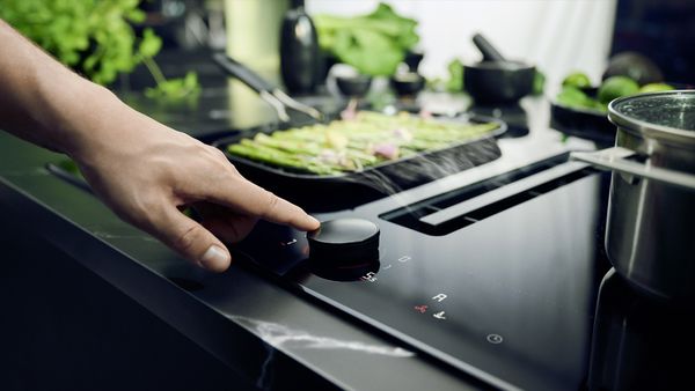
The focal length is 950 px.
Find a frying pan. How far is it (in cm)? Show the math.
Location: (357, 181)
Edge pixels: (211, 141), (496, 157)
Apparent size = sqrt((496 - 211)^2 + (157 - 141)^2) = 285 px
Real size ≈ 31.4 cm
Depth = focal length * real size / apparent size = 950 * 31.4 / 285 = 104.7 cm
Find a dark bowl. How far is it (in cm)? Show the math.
Location: (498, 81)
Edge pixels: (463, 82), (533, 79)
Apparent size = sqrt((533 - 463)^2 + (82 - 79)^2) = 70 px
Real size ≈ 11.1 cm
Depth = focal length * real size / apparent size = 950 * 11.1 / 70 = 150.6 cm
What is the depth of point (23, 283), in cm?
115.4
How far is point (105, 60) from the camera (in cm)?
165.7
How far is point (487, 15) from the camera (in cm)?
195.0
